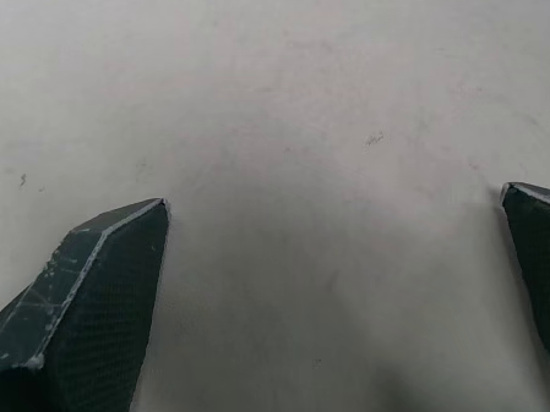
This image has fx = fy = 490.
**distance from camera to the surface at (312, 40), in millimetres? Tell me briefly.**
131 millimetres.

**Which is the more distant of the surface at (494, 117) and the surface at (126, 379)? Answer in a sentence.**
My answer is the surface at (494, 117).

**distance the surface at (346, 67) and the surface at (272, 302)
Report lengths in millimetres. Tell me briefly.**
~66 millimetres

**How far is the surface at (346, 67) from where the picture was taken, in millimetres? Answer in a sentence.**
I'd estimate 125 millimetres.

